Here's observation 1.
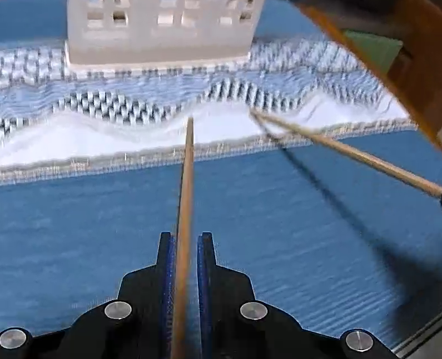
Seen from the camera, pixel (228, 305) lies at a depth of nine centimetres.
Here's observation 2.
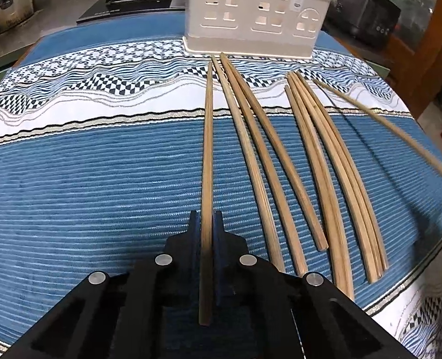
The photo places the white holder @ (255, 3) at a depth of eighteen centimetres.
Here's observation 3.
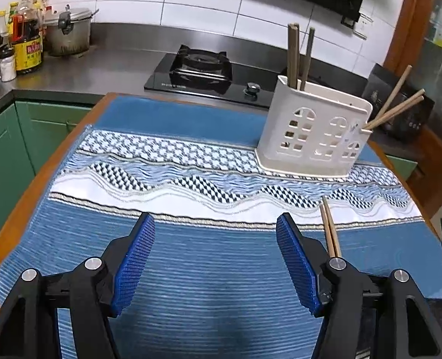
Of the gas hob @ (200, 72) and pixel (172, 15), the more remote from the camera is pixel (172, 15).
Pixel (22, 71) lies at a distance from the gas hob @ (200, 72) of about sixty-four centimetres.
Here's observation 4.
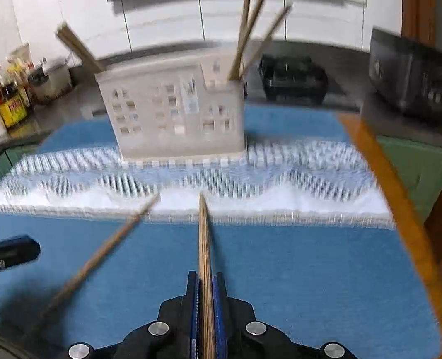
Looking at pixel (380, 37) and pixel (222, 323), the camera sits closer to pixel (222, 323).
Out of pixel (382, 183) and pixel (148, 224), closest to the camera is pixel (148, 224).
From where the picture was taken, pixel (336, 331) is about sixteen centimetres away.
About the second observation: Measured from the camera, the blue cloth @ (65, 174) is thirteen centimetres away.
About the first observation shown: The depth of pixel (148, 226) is twenty-one centimetres.
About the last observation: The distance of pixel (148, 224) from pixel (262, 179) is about fifteen centimetres.
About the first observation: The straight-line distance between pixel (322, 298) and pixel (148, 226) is twelve centimetres.
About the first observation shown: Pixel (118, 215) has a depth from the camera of twenty centimetres.
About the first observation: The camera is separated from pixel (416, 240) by twenty-five centimetres.
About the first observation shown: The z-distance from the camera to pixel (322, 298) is twenty centimetres.
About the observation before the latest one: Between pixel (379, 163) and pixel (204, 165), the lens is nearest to pixel (204, 165).
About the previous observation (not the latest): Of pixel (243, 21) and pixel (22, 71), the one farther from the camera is pixel (243, 21).
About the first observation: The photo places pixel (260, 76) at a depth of thirty-four centimetres.
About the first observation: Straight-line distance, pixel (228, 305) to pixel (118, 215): fourteen centimetres.
